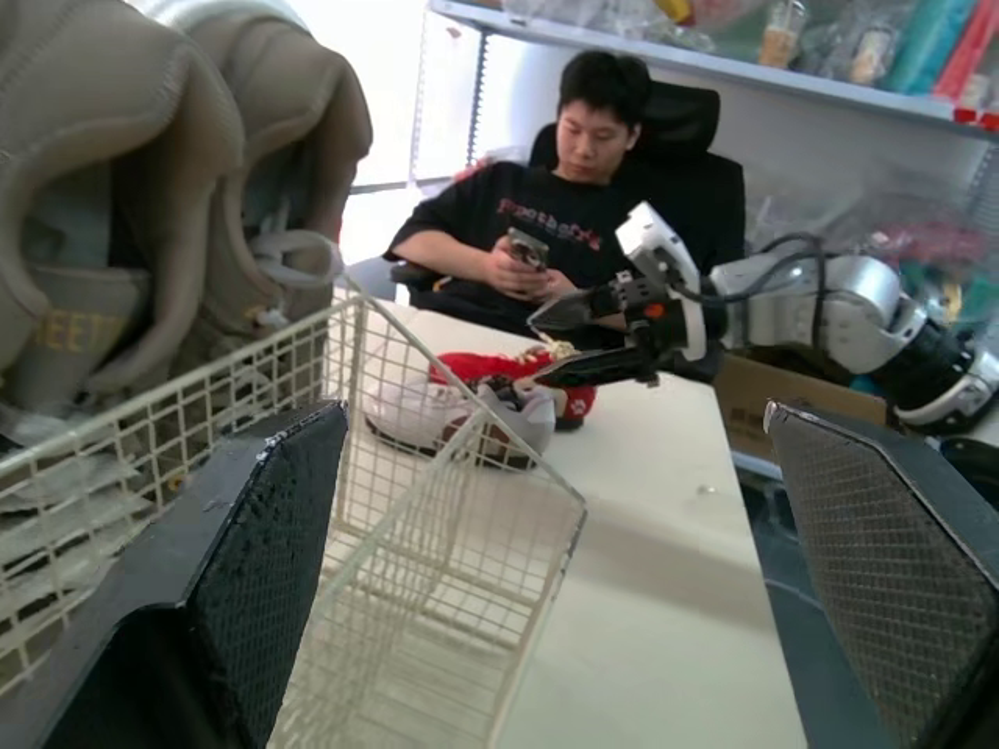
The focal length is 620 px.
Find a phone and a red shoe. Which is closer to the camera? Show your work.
Phone: pixel (528, 250), depth ≈ 105.7 cm
Red shoe: pixel (573, 401), depth ≈ 58.3 cm
Comparison: 58.3 < 105.7
Closer to the camera: red shoe
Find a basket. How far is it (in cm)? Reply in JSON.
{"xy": [448, 545], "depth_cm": 37.7}
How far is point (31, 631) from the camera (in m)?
0.19
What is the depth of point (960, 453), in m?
0.41
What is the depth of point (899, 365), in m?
0.40
